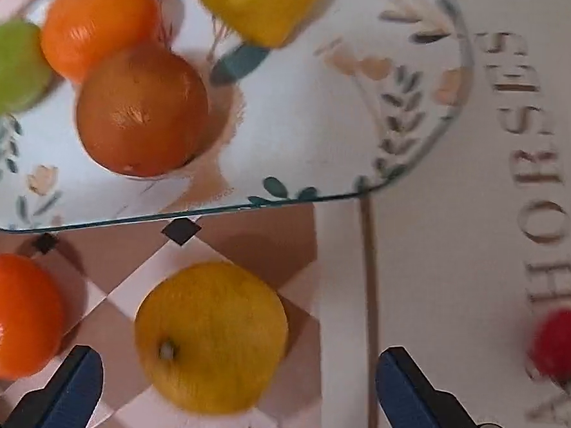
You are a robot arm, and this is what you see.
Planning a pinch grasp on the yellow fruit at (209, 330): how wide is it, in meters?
0.050 meters
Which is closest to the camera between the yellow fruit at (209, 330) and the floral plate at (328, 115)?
the yellow fruit
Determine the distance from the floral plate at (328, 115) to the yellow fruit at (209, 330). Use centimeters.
10.5 centimeters
